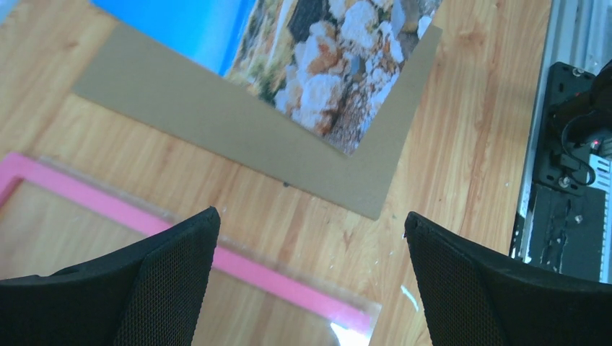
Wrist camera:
Operator: With point x=94, y=202 as zero, what's the depth of point x=71, y=34 (metres)?
Robot: 0.052
Operator: If I'm looking through this camera, how far away is point x=132, y=241 (metres)?
Robot: 0.343
Operator: depth from camera for point x=94, y=125
Measure in metres.
Robot: 0.370
